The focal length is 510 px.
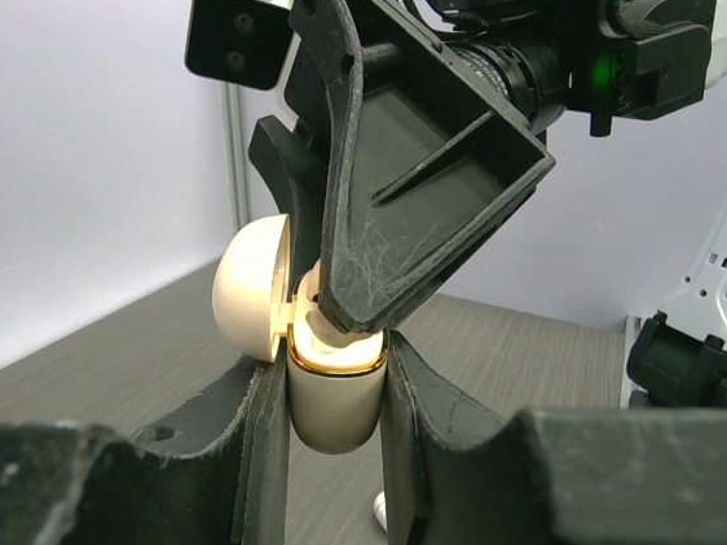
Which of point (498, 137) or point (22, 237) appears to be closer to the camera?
point (498, 137)

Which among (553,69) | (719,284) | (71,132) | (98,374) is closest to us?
(553,69)

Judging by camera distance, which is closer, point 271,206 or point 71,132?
point 71,132

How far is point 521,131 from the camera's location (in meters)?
0.146

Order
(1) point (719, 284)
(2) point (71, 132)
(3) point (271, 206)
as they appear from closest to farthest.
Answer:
(1) point (719, 284)
(2) point (71, 132)
(3) point (271, 206)

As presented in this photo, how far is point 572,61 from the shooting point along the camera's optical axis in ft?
0.790

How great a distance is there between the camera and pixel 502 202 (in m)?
0.137

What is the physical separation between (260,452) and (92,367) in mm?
646

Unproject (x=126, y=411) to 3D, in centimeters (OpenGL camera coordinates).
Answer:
(-26.6, -15.5, -55.8)

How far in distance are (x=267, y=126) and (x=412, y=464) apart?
0.160m

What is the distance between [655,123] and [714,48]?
0.463 metres

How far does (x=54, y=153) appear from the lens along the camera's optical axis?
674mm

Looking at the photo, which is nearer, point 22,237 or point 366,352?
point 366,352

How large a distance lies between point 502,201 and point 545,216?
0.677 meters

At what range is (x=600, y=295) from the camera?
0.779 metres

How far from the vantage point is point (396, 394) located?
0.096 m

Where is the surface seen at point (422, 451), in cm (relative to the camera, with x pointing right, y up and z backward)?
(0.8, -2.4, -6.8)

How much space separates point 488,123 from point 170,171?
81.2 centimetres

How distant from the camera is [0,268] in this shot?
638 mm

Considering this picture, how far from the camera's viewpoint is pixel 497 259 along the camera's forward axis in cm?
82.2

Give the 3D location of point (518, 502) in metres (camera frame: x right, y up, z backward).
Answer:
(0.012, -0.018, -0.039)

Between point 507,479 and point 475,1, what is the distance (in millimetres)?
216

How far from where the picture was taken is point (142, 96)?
0.783 m
